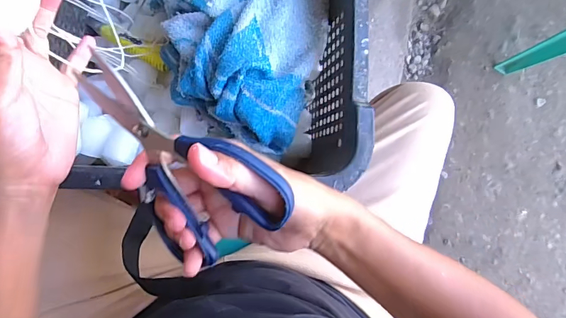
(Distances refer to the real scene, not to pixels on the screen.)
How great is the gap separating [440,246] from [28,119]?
3.432 feet

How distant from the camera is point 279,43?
435 mm

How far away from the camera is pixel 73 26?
508 millimetres

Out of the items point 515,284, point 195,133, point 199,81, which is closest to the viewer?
point 199,81

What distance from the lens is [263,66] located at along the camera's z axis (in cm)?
41.4

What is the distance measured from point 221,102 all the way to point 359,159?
160 mm

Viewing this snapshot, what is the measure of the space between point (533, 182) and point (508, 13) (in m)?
0.49

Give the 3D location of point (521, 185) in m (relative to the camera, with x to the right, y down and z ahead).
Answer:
(0.642, 0.068, 1.115)

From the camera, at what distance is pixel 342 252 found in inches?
11.89

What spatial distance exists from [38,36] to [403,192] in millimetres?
434

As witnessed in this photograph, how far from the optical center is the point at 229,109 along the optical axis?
0.43 m

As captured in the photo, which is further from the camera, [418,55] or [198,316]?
[418,55]

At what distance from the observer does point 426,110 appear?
1.805 feet

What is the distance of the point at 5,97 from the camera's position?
217 mm

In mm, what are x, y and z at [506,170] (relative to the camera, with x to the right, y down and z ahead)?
(602, 26, 1110)

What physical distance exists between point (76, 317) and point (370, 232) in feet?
1.07

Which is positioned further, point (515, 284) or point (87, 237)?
point (515, 284)

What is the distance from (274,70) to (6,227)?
0.29 metres

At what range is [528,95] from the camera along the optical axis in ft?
3.68

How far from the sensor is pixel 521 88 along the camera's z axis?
1.12 m

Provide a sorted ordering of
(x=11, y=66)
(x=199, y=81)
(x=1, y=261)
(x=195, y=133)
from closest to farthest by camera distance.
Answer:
(x=11, y=66), (x=1, y=261), (x=199, y=81), (x=195, y=133)

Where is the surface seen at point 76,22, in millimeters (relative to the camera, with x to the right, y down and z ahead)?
(-287, -191, 516)

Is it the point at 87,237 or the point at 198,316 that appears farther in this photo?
the point at 87,237
